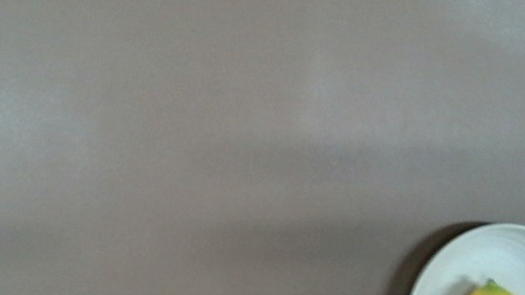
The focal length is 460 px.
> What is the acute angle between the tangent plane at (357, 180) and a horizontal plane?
around 0 degrees
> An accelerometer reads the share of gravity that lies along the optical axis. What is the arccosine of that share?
around 13 degrees
